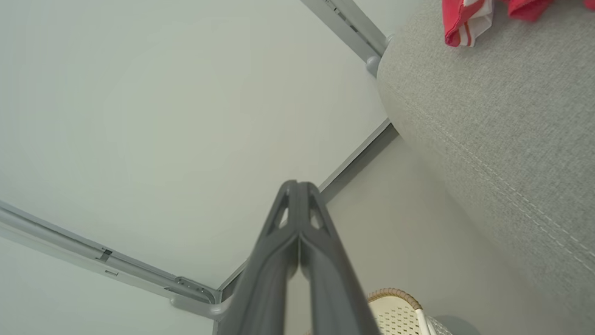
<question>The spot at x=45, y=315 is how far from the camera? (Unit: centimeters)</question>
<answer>68.6 centimeters.</answer>
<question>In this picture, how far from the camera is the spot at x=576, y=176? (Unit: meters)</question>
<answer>0.176 meters.</answer>
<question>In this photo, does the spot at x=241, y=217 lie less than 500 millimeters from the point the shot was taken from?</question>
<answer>No.</answer>
